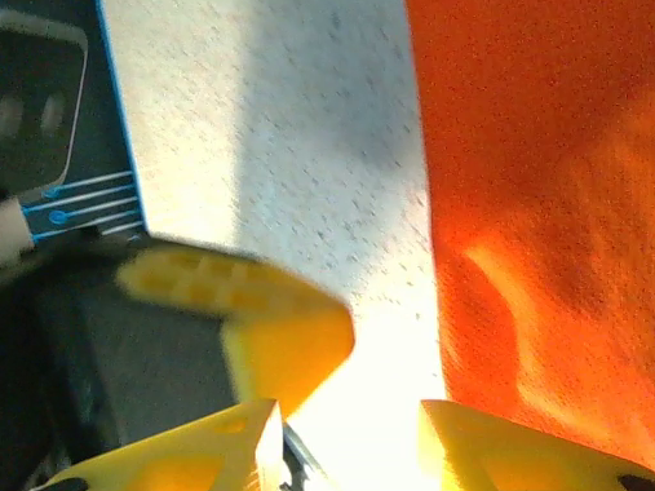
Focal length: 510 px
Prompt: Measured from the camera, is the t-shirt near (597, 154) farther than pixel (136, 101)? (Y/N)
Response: N

